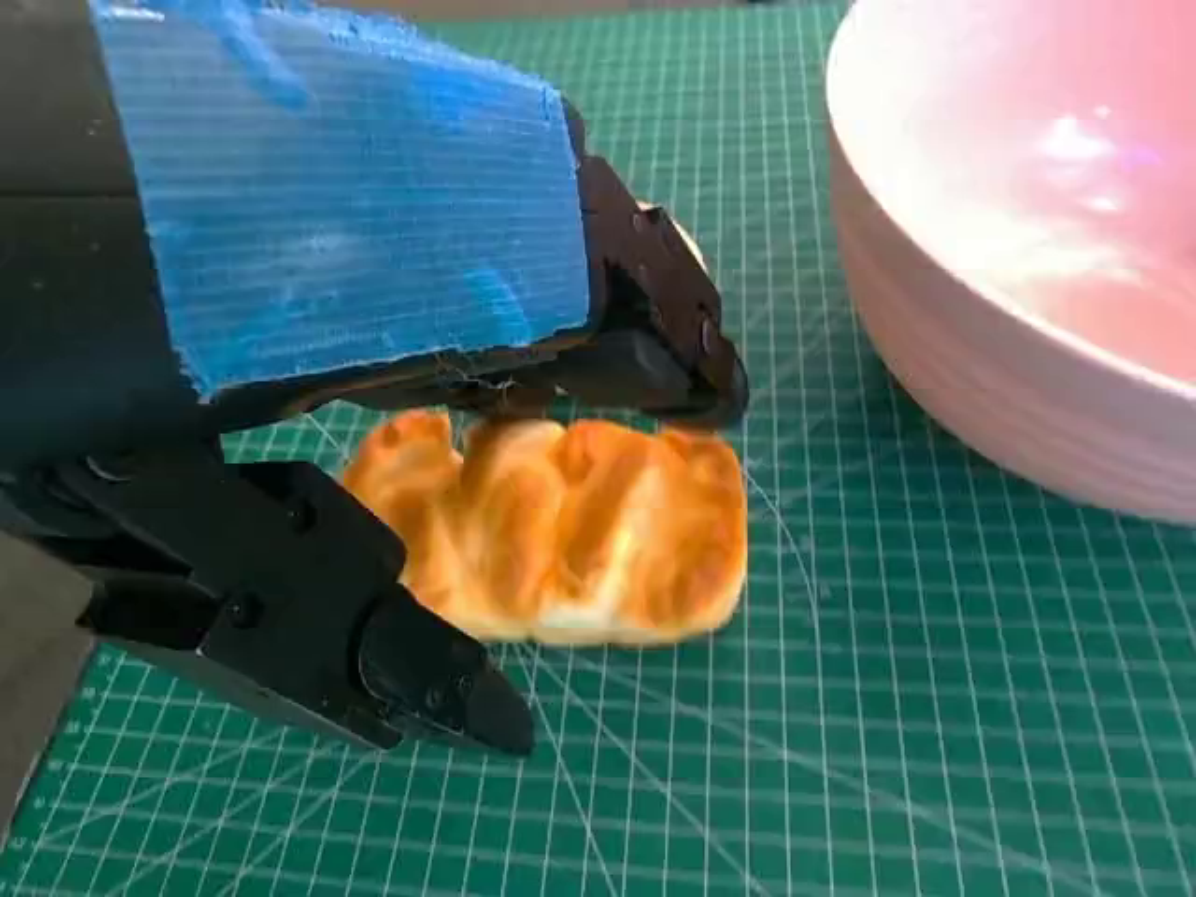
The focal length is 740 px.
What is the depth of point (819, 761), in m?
0.186
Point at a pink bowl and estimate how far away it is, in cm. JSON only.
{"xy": [1047, 225], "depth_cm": 25.4}
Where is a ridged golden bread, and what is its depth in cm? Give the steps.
Pixel: (561, 524)
Opposite edges: (540, 643), (550, 421)
Apparent size = √((550 − 540)² + (643 − 421)²) = 222 px
Real size ≈ 5.7 cm
Depth = focal length × real size ÷ apparent size = 740 × 5.7 ÷ 222 = 19.0 cm
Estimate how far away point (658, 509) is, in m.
0.186
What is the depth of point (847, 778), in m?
0.183
